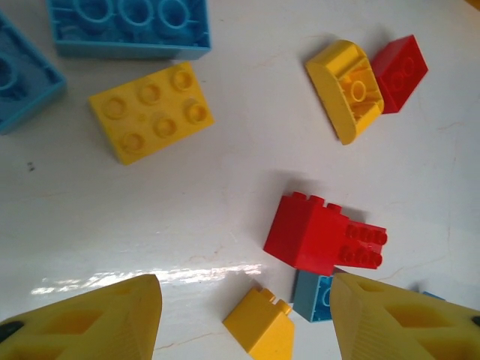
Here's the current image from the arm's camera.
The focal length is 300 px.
**Question:** After rotating the image 180 degrees, does the yellow brick seen at (259, 322) appear to the left of the blue lego seen at (115, 29)?
**Answer:** Yes.

**Question:** With y pointing up, when moving the mouse from the small yellow lego seen at (145, 114) to the blue brick seen at (312, 289), is the vertical offset negative or positive?
**Answer:** Negative.

**Question:** Compared with the small yellow lego seen at (145, 114), does the blue brick seen at (312, 289) need the focus ring turned more toward infinity?
**Answer:** Yes.

**Question:** If a sonar at the camera pinged, whose echo would come back last, the blue lego seen at (115, 29) or the blue brick seen at (312, 289)?
**Answer:** The blue brick.

**Question:** As the camera sees it, are both 'the gripper isn't right of the blue brick seen at (312, 289)' and 'the blue brick seen at (312, 289) isn't left of the gripper' true?
**Answer:** Yes.

**Question:** To separate the blue brick seen at (312, 289) from the gripper, is it good advice to move the blue brick seen at (312, 289) toward the camera image's left?
**Answer:** No.

